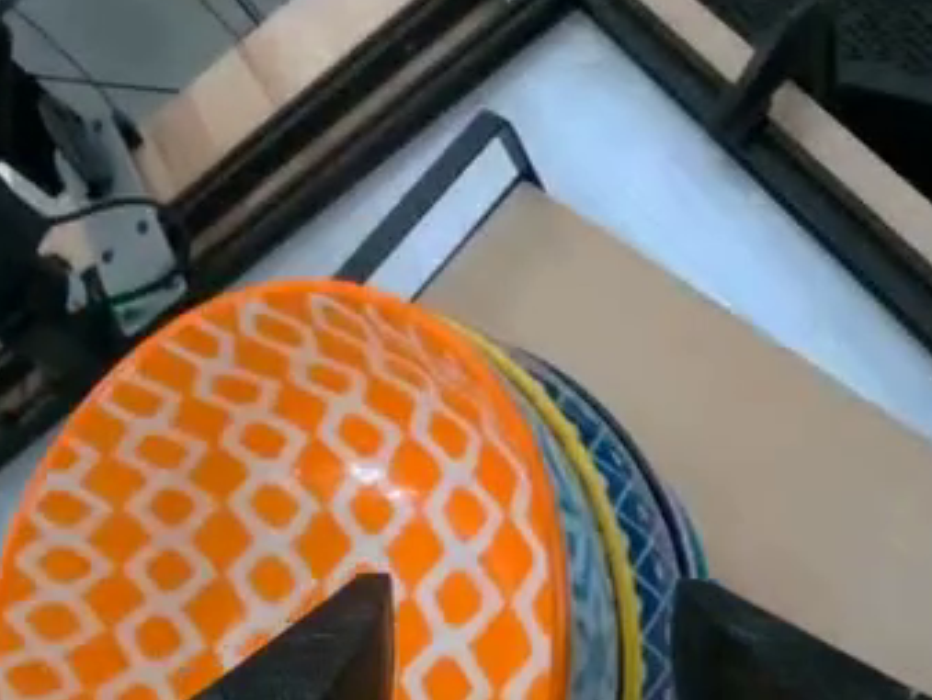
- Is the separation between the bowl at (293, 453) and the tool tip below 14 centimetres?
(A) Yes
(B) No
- A
